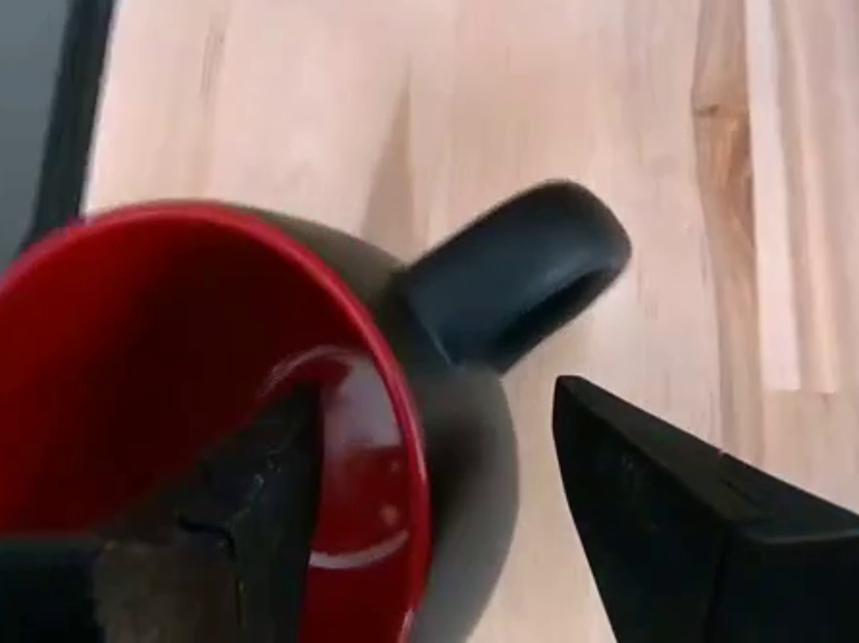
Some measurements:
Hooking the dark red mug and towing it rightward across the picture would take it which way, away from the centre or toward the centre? Toward the centre.
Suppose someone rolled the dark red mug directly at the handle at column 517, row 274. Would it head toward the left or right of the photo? Right.
